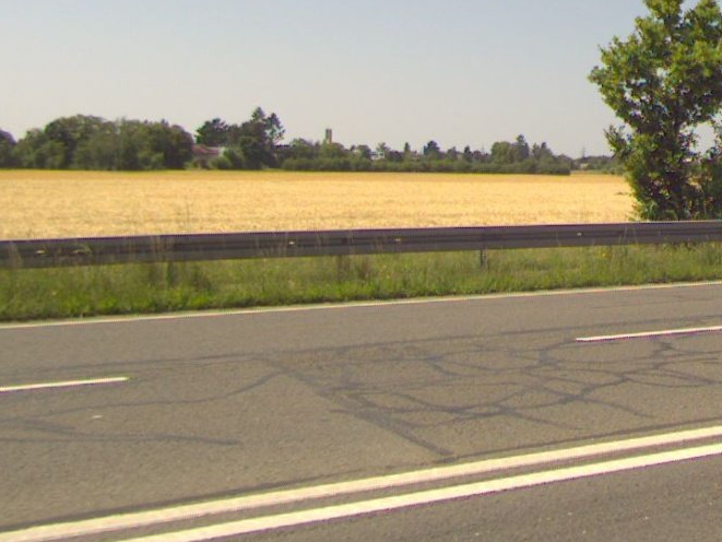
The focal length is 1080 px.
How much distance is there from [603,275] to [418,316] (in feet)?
14.9

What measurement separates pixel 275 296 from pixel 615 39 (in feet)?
36.6

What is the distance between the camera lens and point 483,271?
1367 cm

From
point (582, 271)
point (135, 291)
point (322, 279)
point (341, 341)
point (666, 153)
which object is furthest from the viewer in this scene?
point (666, 153)

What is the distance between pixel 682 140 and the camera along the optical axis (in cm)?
2108

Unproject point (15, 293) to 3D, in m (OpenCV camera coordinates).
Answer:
(-3.36, 0.17, 11.93)

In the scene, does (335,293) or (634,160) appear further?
(634,160)

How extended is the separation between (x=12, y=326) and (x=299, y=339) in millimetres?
3015

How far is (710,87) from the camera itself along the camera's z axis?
20.5 m

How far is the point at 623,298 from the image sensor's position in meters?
11.4

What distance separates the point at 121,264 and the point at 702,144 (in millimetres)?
13284

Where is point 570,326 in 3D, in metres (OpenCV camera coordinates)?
(1.86, 0.49, 9.54)

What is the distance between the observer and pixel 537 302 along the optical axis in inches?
445

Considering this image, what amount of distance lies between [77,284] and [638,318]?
19.7 feet

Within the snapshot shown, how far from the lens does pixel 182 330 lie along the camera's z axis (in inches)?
399

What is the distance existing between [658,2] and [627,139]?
2.81m

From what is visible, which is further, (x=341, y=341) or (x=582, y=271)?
(x=582, y=271)

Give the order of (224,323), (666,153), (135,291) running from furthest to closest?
1. (666,153)
2. (135,291)
3. (224,323)

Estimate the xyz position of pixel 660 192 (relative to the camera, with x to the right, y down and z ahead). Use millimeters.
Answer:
(6119, -1489, 21477)

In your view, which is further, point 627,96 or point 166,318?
point 627,96

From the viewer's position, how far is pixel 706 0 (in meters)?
21.1

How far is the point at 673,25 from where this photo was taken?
22002 millimetres

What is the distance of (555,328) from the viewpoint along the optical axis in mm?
9264
